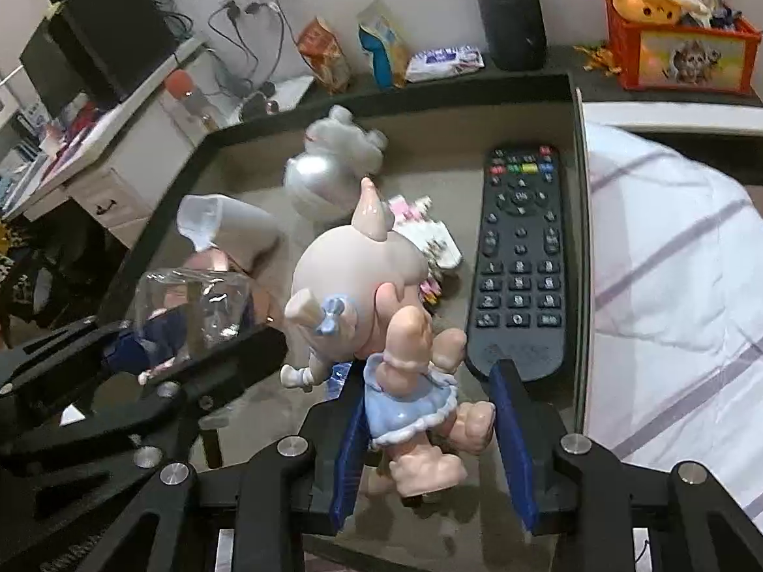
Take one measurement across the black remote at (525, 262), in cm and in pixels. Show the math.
Physical span ≈ 4.0 cm
Edges: (476, 262), (563, 263)
Span in pixels = sqrt((563 - 476)^2 + (263 - 262)^2) = 87 px
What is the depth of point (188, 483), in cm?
6.0
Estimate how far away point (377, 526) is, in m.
0.145
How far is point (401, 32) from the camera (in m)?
0.936
